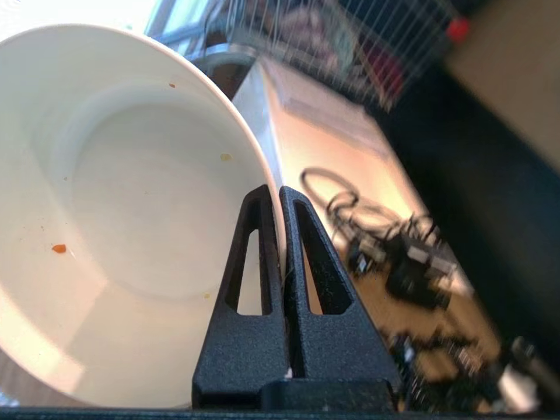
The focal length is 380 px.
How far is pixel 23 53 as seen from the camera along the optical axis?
4.62 inches

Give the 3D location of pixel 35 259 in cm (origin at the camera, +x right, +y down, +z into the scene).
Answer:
(-11.5, 2.3, 16.7)

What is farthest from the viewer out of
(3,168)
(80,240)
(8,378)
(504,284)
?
(504,284)

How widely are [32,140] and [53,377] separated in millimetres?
102

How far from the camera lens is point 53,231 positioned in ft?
0.57

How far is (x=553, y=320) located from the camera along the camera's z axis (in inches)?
25.60

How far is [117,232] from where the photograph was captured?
0.608 feet

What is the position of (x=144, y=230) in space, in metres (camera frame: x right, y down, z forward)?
(-0.069, 0.011, 0.185)

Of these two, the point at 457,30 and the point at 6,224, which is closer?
the point at 6,224

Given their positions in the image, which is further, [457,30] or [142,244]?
[457,30]

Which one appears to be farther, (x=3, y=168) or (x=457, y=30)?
(x=457, y=30)

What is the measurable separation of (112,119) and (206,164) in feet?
0.15

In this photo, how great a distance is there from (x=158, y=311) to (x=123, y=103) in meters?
0.10

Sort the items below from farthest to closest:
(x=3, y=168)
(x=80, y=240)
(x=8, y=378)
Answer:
(x=8, y=378) > (x=80, y=240) > (x=3, y=168)

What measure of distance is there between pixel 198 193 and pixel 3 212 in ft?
0.28

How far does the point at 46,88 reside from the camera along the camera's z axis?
13.7 centimetres

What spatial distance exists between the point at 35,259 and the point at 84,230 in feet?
0.09

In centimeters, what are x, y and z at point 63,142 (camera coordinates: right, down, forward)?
(-9.9, -3.1, 16.3)

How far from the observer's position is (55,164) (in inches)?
6.58

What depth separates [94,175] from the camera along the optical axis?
176 mm

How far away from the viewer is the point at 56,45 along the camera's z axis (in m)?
0.12

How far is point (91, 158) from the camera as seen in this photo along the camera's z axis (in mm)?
172

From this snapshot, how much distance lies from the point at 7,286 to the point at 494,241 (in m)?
0.83
